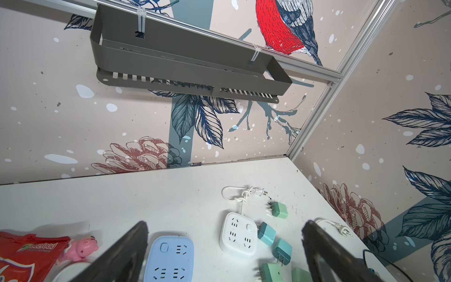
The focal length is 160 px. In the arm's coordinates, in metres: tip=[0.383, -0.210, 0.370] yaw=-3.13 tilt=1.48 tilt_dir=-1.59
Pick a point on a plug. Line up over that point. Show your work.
Plug: pixel (282, 251)
Going straight down, the gripper lands: below the image
Offset right in the image ≈ 0.263 m
Offset up in the image ≈ 0.158 m
Image right, in the arm's axes = (cos(yaw), sin(yaw)) = (cos(-3.13), sin(-3.13)) = (-1.000, -0.012)
Image up, in the arm's axes = (-sin(yaw), cos(yaw)) = (0.012, -1.000)
Move = offset right · image right + offset up · image up = 0.263 · (-1.000, -0.012) + 0.158 · (0.012, -1.000) = (-0.261, -0.161) m
Target = tip + move = (0.383, -0.210) + (-0.261, -0.161) = (0.122, -0.371) m
Length of the move = √((-0.261)² + (-0.161)²) = 0.307 m
Lined up before the move (within 0.02 m)? 0.307 ≥ 0.02, so no
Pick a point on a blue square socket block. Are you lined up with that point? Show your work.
Blue square socket block: pixel (266, 233)
Going straight down, the gripper lands: below the image
Offset right in the image ≈ 0.224 m
Offset up in the image ≈ 0.196 m
Image right, in the arm's axes = (cos(yaw), sin(yaw)) = (cos(-3.13), sin(-3.13)) = (-1.000, -0.012)
Image up, in the arm's axes = (-sin(yaw), cos(yaw)) = (0.012, -1.000)
Move = offset right · image right + offset up · image up = 0.224 · (-1.000, -0.012) + 0.196 · (0.012, -1.000) = (-0.222, -0.199) m
Target = tip + move = (0.383, -0.210) + (-0.222, -0.199) = (0.161, -0.409) m
Length of the move = √((-0.222)² + (-0.199)²) = 0.298 m
Lined up (within 0.02 m)? 0.298 ≥ 0.02, so no
